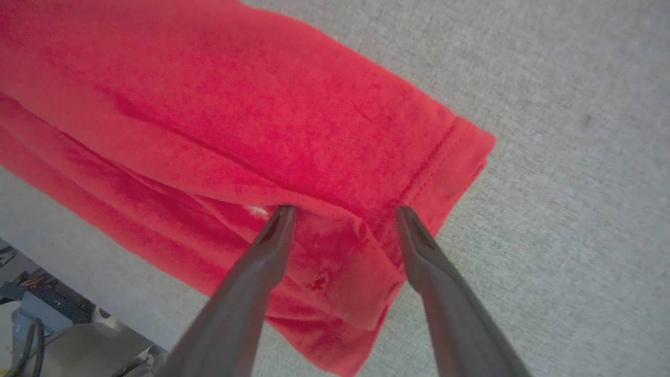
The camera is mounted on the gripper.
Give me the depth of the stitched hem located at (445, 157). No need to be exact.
About 0.10 m.
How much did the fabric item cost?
The photo can't tell me what it cost.
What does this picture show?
Two dark gripper fingers are over a piece of red cloth lying on a plain grey surface, with some equipment and cables in the bottom left corner.
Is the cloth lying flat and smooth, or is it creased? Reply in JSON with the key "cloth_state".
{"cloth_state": "creased"}
